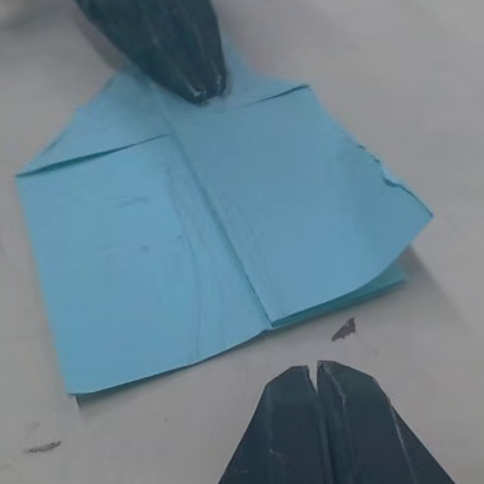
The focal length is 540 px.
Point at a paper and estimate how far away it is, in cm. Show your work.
Position in the image: (195, 231)
Opposite edges: (34, 254), (371, 155)
Apparent size = sqrt((371 - 34)^2 + (254 - 155)^2) = 351 px
Actual size ≈ 9.0 cm
Depth = focal length * actual size / apparent size = 540 * 9.0 / 351 = 13.8 cm
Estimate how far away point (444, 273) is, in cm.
13.1
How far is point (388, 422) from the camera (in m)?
0.07
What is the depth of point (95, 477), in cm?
10.5
